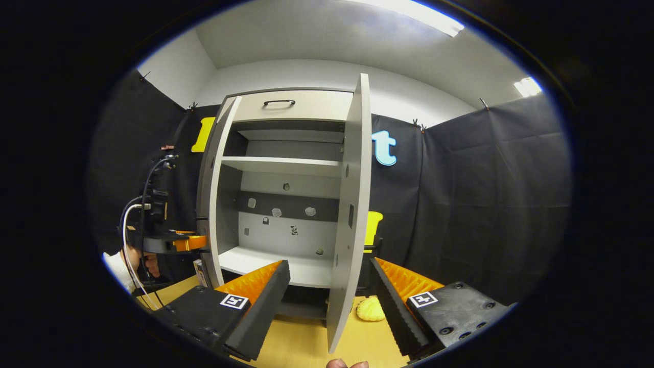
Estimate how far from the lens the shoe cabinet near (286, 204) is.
0.686 m
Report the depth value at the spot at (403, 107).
1.063 m
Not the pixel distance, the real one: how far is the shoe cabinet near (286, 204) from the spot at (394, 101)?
1.181 m
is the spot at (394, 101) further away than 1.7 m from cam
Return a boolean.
false
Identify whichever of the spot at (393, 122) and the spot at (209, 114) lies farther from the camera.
the spot at (393, 122)
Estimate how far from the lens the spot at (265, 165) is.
0.510 m
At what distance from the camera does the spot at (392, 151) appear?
0.924 m
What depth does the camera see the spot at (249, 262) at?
0.523 m
